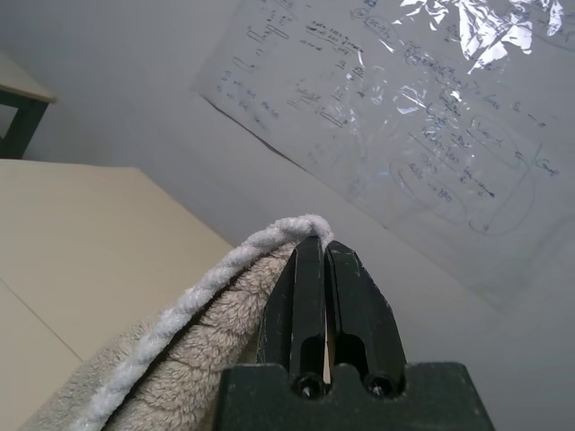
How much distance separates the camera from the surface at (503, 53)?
Somewhere near 106.4 centimeters.
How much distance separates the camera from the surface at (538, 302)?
Somewhere near 108.2 centimeters.
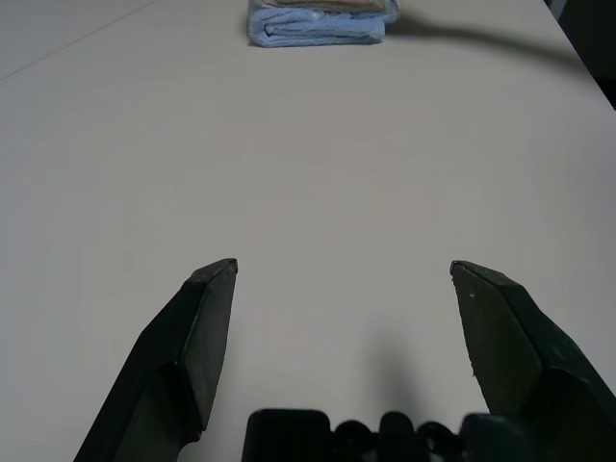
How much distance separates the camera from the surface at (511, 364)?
Somewhere near 8.4 centimeters.
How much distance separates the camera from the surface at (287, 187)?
Somewhere near 25.2 centimeters.
